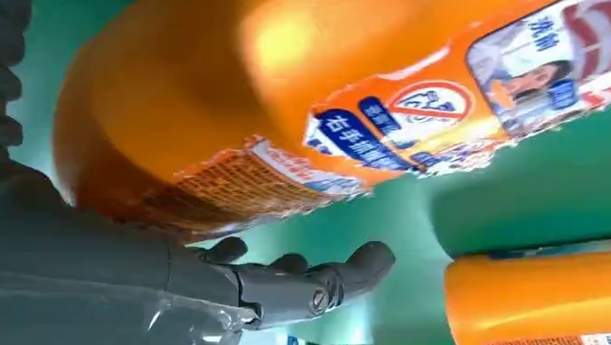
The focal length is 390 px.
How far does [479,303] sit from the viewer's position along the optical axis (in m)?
0.281

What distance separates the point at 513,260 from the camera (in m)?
0.284

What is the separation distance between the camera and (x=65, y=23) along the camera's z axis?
0.479ft

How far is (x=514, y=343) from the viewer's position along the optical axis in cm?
28.0

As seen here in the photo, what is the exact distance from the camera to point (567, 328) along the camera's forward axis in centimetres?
26.0

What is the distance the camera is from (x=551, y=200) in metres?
0.234

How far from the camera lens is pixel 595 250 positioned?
0.868ft

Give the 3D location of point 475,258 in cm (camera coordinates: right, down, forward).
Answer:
(12.8, 6.5, 30.0)

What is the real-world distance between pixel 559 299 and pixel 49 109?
1.064 feet

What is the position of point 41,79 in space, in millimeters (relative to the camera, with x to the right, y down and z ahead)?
(-123, -43, 176)

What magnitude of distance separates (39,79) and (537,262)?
12.56 inches

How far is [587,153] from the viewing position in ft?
0.633

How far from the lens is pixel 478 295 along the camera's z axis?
28.2 centimetres

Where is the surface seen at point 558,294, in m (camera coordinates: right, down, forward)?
(0.164, 0.080, 0.259)

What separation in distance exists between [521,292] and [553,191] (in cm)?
8.4
